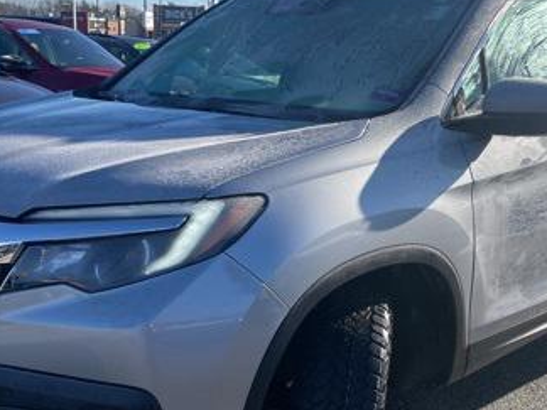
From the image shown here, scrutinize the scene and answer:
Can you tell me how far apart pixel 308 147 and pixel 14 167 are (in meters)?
0.81

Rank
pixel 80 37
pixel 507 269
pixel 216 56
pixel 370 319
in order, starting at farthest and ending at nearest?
pixel 80 37 > pixel 216 56 > pixel 507 269 > pixel 370 319

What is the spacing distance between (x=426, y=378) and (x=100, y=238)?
1.34 metres

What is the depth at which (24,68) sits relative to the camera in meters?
9.21

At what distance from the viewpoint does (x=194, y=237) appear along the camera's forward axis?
2198 mm

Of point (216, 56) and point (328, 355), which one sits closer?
point (328, 355)

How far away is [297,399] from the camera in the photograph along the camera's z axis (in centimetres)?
246

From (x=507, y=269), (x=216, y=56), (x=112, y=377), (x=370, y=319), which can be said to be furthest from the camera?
(x=216, y=56)

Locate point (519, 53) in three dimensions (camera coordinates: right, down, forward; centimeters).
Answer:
(91, -56, 329)

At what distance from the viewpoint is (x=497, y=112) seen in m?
2.78

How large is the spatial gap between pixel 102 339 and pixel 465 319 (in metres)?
1.27

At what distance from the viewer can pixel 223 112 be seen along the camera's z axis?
10.1 feet

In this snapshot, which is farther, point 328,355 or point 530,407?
point 530,407

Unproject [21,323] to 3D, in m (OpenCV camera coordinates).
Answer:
(-0.62, 0.29, 2.19)

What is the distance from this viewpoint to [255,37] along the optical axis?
359 centimetres

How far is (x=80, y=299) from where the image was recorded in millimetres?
2157

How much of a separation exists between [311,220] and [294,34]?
4.36ft

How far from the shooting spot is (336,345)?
97.2 inches

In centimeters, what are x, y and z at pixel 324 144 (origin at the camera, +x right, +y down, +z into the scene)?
(15, -17, 256)

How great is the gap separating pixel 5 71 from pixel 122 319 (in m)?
7.82

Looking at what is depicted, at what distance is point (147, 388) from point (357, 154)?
91 centimetres

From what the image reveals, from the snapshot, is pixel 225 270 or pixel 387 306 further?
pixel 387 306

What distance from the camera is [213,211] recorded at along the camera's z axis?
223 centimetres
